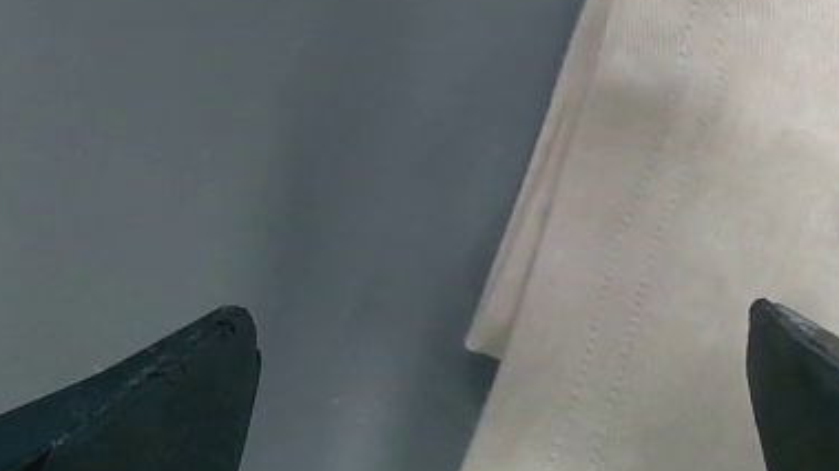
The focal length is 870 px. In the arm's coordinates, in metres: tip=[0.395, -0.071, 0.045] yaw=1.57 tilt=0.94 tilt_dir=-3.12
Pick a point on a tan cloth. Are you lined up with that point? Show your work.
Tan cloth: pixel (837, 127)
Spot straight below the gripper: (503, 319)
Gap right in the image ≈ 0.066 m
Gap up in the image ≈ 0.037 m
Image right, in the arm's axes = (cos(yaw), sin(yaw)) = (cos(1.57), sin(1.57)) = (0.001, 1.000)
Image up, in the arm's axes = (-sin(yaw), cos(yaw)) = (-1.000, 0.001)
Move = gap right × image right + gap up × image up = 0.066 × (0.001, 1.000) + 0.037 × (-1.000, 0.001) = (-0.037, 0.066) m
Target = tip + move = (0.395, -0.071) + (-0.037, 0.066) = (0.358, -0.005) m
Length of the move = √((-0.037)² + 0.066²) = 0.076 m
Lined up (within 0.02 m)? 0.076 ≥ 0.02, so no
